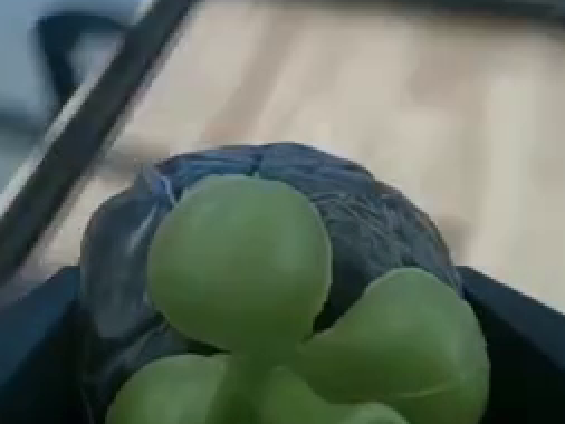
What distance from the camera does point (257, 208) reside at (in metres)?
0.081

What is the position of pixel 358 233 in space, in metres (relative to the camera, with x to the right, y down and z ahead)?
(0.009, 0.003, 0.092)

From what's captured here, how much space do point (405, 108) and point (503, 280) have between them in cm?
14.6

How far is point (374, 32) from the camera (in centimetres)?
56.1

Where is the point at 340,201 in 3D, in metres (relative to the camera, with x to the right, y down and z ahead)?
(0.007, -0.001, 0.094)

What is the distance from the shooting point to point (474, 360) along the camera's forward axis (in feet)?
0.279

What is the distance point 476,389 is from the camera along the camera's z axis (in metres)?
0.085

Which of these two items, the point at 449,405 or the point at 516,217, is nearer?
the point at 449,405

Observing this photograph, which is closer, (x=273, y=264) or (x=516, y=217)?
(x=273, y=264)

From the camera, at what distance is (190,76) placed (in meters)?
0.533

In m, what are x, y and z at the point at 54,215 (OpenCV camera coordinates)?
(-0.146, 0.002, 0.451)

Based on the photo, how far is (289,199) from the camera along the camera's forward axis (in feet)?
0.273

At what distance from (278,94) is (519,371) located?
44.5 cm

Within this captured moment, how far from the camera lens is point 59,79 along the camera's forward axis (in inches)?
21.75

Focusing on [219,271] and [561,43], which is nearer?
[219,271]

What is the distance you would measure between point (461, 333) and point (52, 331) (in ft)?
0.151

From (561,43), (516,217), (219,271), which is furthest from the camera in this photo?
(561,43)

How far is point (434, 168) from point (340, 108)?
0.081m

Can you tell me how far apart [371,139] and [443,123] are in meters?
0.050

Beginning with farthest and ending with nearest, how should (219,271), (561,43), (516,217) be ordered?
(561,43)
(516,217)
(219,271)

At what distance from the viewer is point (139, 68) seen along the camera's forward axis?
0.529m

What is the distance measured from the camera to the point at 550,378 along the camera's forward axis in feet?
0.258

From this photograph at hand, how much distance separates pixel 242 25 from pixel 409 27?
5.11 inches
